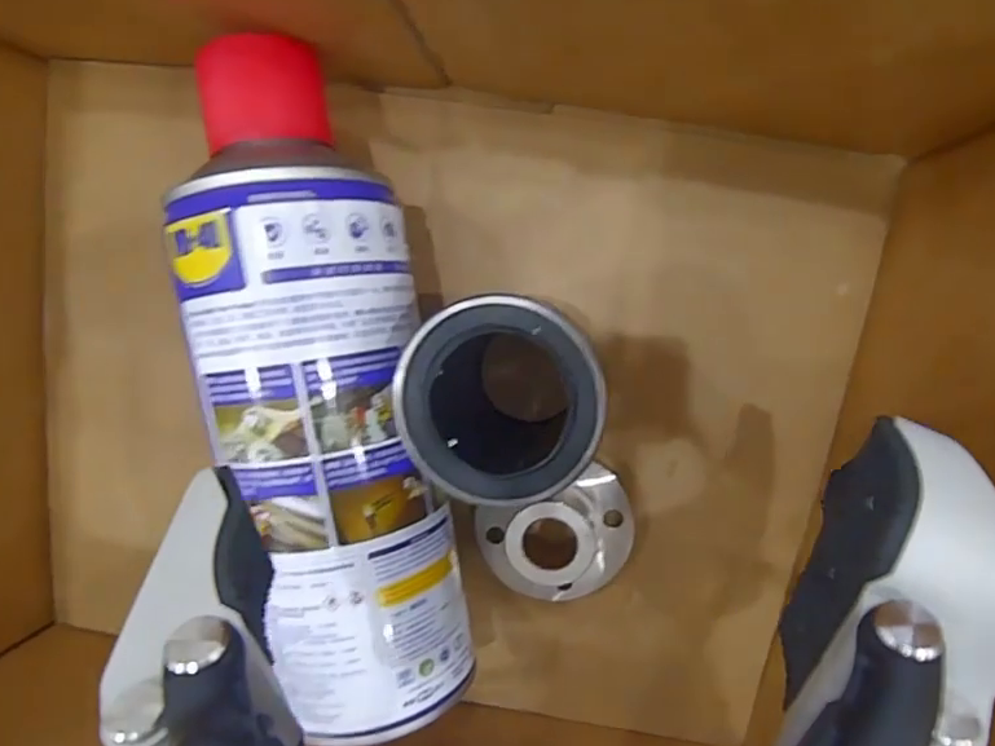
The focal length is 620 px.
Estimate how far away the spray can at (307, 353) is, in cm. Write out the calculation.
Actual size: about 19.7 cm
Endpoints: (247, 34), (380, 742)
Apparent size = sqrt((380 - 247)^2 + (742 - 34)^2) = 720 px
Depth = focal length * actual size / apparent size = 620 * 19.7 / 720 = 17.0 cm
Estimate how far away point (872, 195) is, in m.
0.194
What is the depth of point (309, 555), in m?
0.163
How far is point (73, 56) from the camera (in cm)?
19.2
